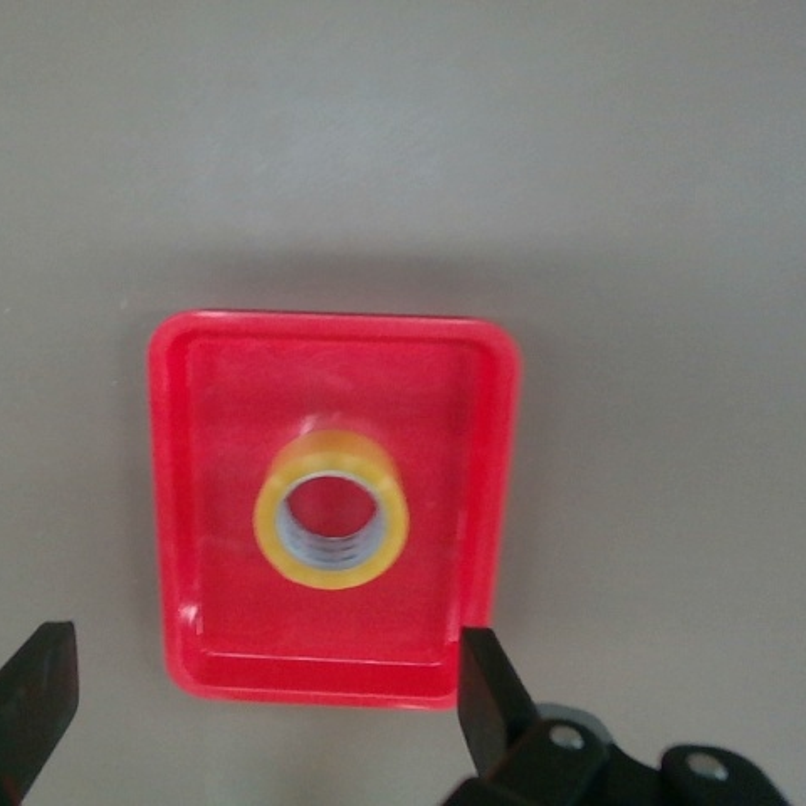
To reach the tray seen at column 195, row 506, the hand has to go left.
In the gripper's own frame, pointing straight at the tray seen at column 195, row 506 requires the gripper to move down.
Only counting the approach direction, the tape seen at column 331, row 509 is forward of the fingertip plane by 36 centimetres.
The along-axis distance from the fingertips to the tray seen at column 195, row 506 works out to 36 centimetres.
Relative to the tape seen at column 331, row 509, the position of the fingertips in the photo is lower.
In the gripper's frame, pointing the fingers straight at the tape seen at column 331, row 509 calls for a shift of 3 centimetres right and 7 centimetres down.
